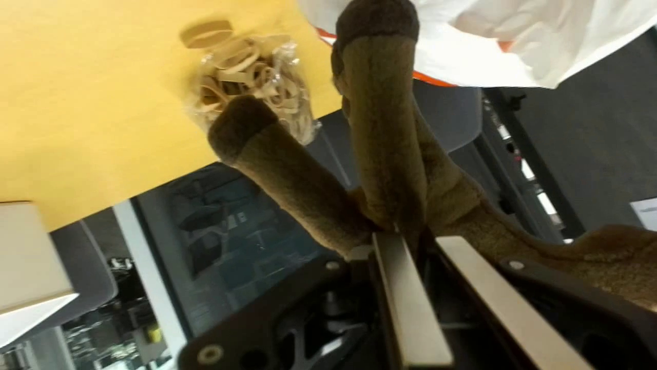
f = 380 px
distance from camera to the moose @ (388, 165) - 14.2cm.
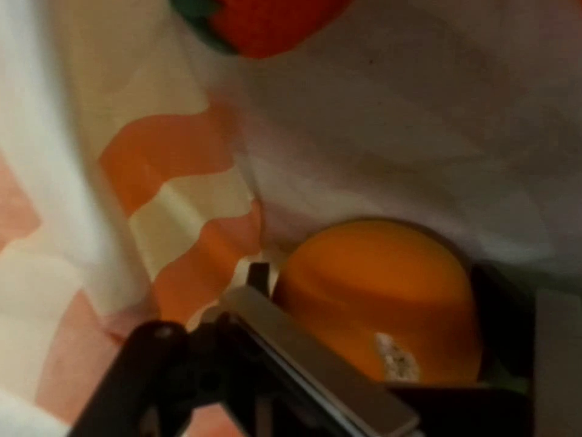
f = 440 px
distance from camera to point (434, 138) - 14.4cm.
